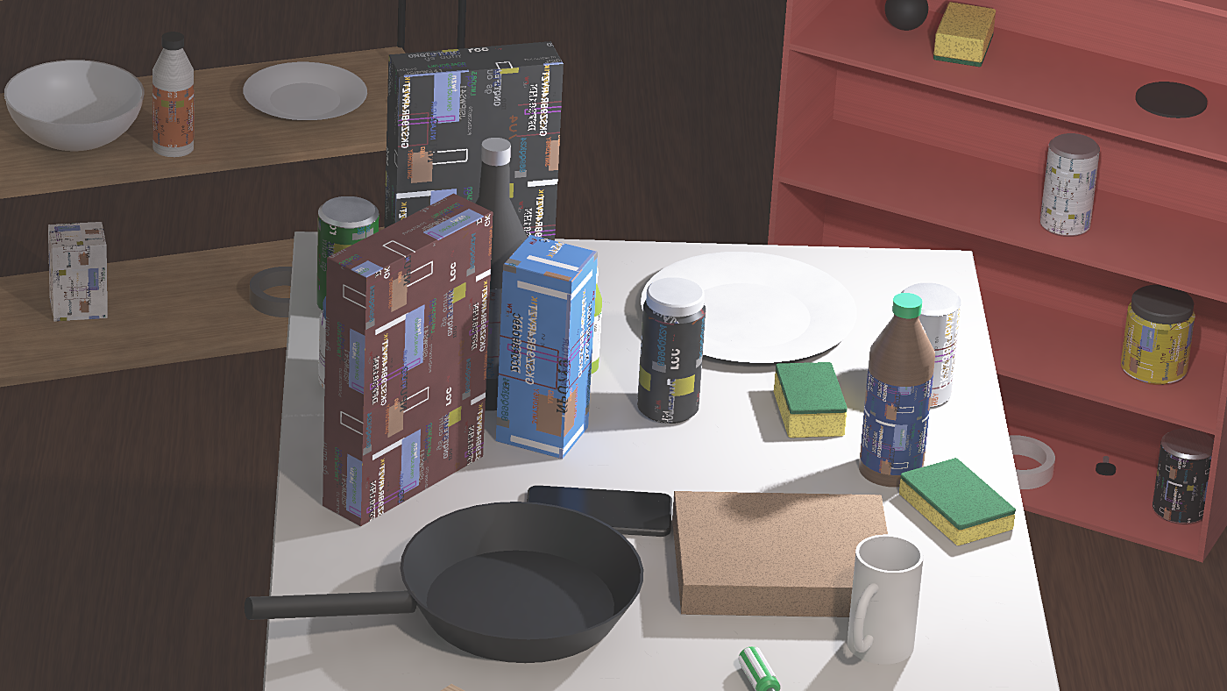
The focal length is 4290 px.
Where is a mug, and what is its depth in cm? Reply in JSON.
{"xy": [884, 599], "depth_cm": 415.6}
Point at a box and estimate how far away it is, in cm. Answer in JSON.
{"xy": [546, 345], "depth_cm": 442.0}
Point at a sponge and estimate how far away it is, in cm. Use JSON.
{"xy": [810, 400], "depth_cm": 453.8}
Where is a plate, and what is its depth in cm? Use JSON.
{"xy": [765, 306], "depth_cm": 476.2}
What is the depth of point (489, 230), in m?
4.333
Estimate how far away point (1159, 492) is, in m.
5.740
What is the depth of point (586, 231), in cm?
635.9
